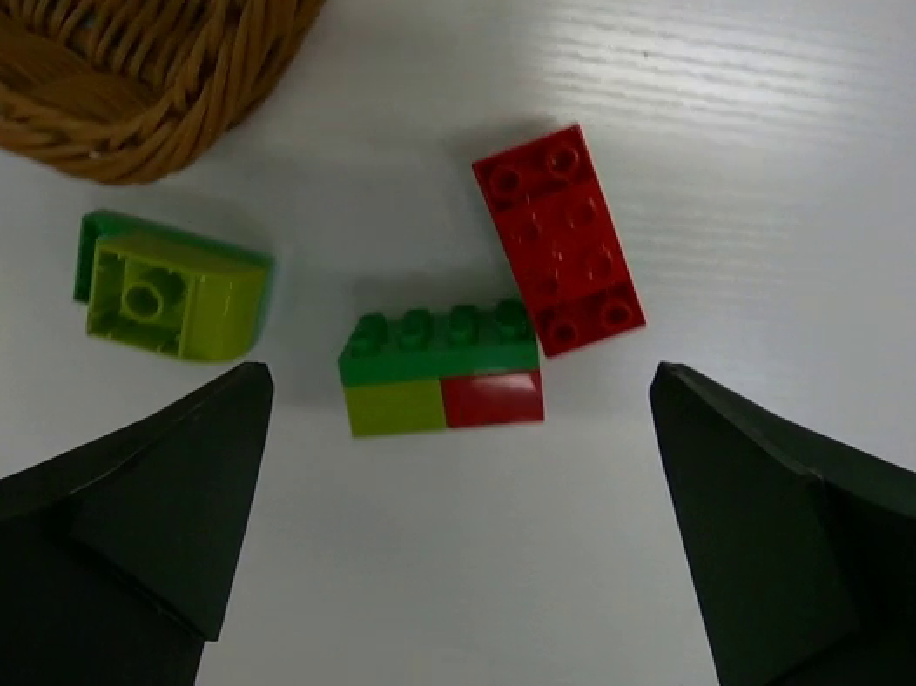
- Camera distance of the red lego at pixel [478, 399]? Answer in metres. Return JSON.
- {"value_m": 0.217}
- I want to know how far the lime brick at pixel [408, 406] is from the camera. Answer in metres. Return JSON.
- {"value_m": 0.219}
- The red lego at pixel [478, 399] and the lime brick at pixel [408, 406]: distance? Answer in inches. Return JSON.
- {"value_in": 0.9}
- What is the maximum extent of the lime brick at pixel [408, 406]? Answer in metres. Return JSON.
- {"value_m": 0.031}
